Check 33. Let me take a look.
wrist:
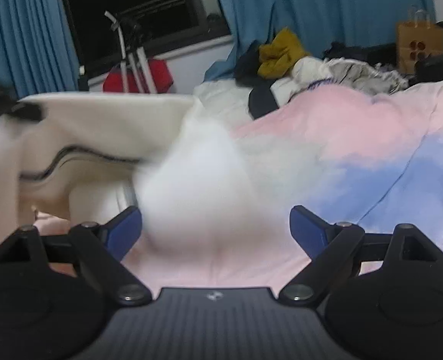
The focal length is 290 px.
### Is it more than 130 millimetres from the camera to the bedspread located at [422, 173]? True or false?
True

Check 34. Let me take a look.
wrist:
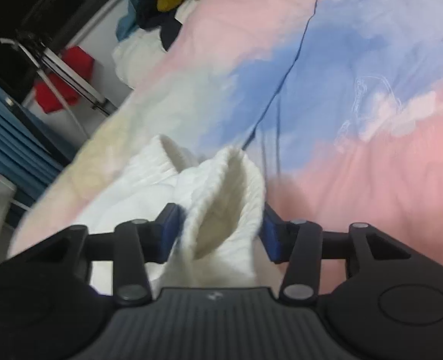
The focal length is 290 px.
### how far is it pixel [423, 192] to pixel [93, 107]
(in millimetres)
1471 millimetres

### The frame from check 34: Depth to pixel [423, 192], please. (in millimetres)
154 millimetres

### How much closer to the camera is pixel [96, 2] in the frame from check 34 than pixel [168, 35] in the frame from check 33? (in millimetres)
277 millimetres

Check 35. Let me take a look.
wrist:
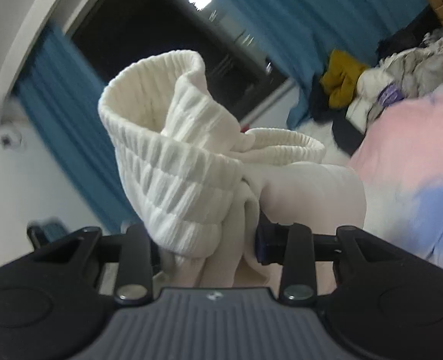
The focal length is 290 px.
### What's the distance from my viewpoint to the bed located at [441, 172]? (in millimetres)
351 millimetres

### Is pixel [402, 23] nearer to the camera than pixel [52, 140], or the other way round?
Pixel [402, 23]

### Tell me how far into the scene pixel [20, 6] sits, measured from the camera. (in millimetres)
1501 millimetres

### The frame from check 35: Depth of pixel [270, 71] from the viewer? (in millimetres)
1690 millimetres

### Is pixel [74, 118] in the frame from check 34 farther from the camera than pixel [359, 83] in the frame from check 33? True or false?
True

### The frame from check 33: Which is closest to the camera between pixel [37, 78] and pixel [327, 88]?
Pixel [327, 88]

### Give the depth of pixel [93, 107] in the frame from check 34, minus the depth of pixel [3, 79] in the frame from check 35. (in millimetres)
-553 millimetres

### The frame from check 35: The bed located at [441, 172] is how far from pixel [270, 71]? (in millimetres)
1502 millimetres

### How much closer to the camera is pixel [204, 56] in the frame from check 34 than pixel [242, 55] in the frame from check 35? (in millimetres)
1314 millimetres

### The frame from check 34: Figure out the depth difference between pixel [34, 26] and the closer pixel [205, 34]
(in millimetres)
889 millimetres

